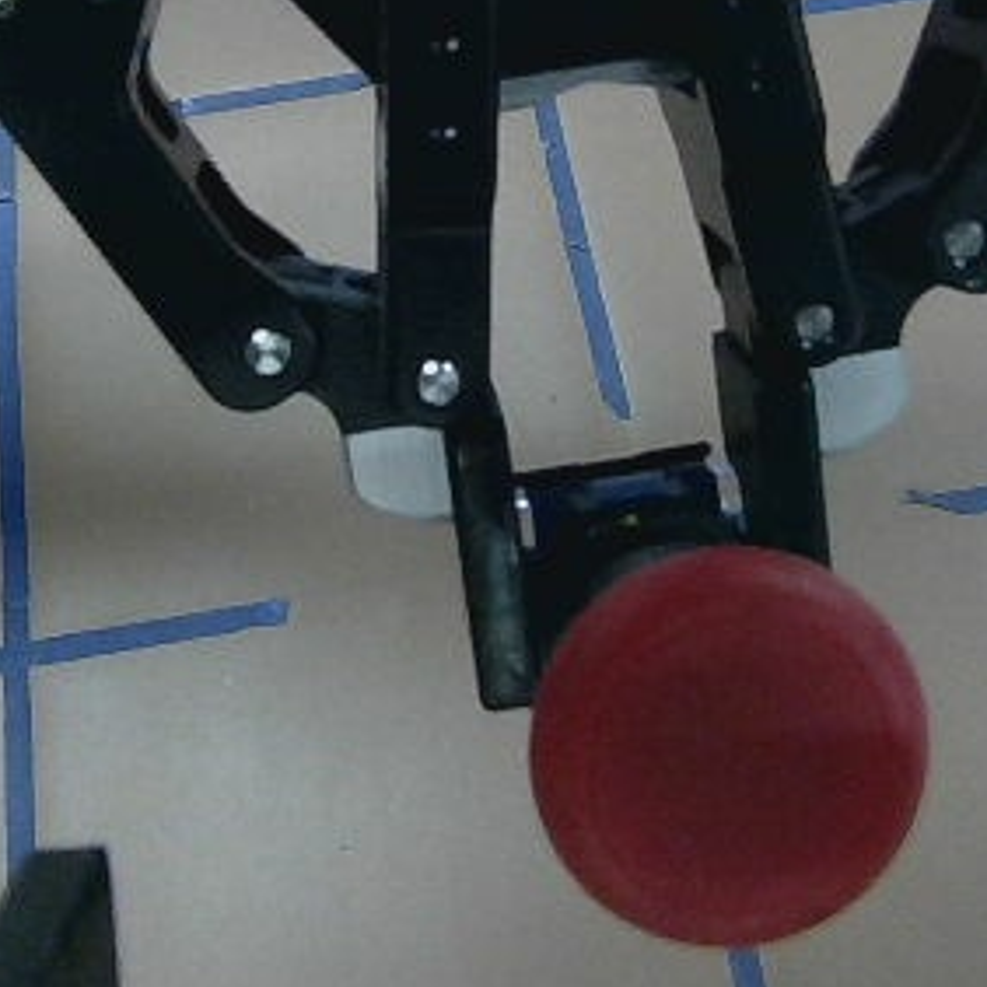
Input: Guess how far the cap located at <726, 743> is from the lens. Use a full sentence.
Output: The depth of the cap located at <726, 743> is 16.3 cm.
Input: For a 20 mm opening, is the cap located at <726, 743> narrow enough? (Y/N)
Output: N
